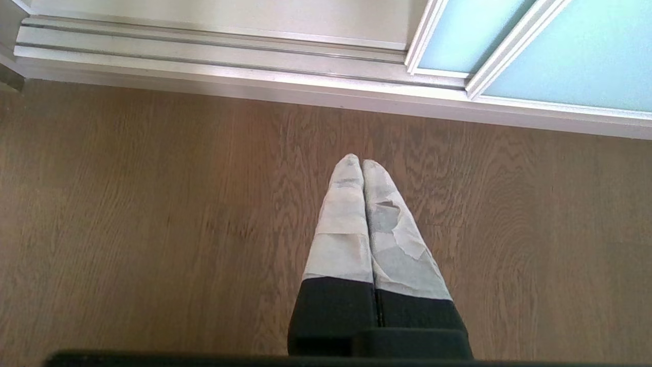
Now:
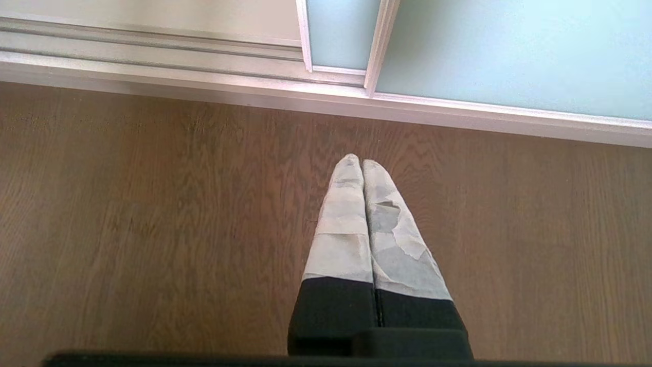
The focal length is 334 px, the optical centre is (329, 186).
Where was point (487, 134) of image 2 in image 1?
[577, 136]
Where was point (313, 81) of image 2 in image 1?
[411, 83]
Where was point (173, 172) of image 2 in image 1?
[268, 174]
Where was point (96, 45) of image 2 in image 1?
[194, 48]
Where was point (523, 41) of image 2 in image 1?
out of view
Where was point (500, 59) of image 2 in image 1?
[631, 62]
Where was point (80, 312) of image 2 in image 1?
[184, 314]
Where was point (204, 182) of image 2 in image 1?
[300, 184]
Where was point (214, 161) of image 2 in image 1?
[309, 163]
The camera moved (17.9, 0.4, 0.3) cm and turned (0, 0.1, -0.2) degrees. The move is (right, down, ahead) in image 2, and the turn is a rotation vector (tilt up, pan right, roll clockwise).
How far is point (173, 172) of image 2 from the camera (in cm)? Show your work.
In image 1: (268, 174)
Lens distortion: small
With the camera's turn undone = (268, 174) rotated by (0, -0.1, 0.2) degrees = (267, 174)
Disparity in x = 267 - 173 = 94 px
Pixels from centre = 267 - 329 = -62 px
Depth = (focal length * move right - pixels from centre * move ahead) / disparity = (334 * 17.9 - (-62) * 0.3) / 94 = (5978.6 - (-18.6)) / 94 = 5997.2 / 94 = 63.8 cm
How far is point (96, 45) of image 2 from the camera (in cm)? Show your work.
In image 1: (194, 48)
Lens distortion: small
With the camera's turn undone = (194, 48) rotated by (0, -0.1, 0.2) degrees = (194, 47)
Disparity in x = 194 - 96 = 98 px
Pixels from centre = 194 - 329 = -135 px
Depth = (focal length * move right - pixels from centre * move ahead) / disparity = (334 * 17.9 - (-135) * 0.3) / 98 = (5978.6 - (-40.5)) / 98 = 6019.1 / 98 = 61.4 cm
